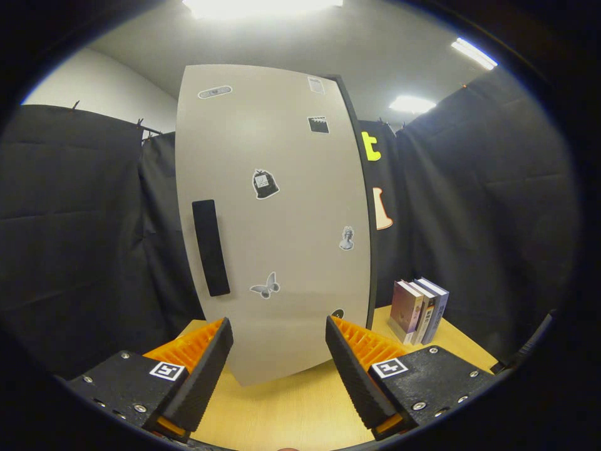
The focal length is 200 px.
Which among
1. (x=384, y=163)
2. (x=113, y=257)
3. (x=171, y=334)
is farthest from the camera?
(x=384, y=163)

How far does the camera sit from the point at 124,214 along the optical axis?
0.748 metres

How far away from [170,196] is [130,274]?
51.1cm

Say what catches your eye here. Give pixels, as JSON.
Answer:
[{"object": "dark upright handle", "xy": [210, 248]}, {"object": "wooden table", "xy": [276, 407]}, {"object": "tall pale cabinet", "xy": [276, 207]}]

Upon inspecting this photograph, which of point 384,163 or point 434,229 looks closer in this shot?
point 434,229

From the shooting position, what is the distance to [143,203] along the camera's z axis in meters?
0.871

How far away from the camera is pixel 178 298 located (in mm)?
866

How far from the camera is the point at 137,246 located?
798mm

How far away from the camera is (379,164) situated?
4.378 ft

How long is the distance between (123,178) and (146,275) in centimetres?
60.4

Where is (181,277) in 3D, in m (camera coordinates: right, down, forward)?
(-0.592, 0.296, 0.877)

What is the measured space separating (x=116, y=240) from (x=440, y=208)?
1.735 meters

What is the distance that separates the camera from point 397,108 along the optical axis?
2593mm

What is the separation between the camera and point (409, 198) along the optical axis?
1.256 metres

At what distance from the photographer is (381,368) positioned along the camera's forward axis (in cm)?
6.7

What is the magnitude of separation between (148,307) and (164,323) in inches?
5.75

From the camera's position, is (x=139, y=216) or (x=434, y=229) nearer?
(x=139, y=216)

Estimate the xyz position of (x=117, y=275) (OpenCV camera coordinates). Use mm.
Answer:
(-845, 259, 642)
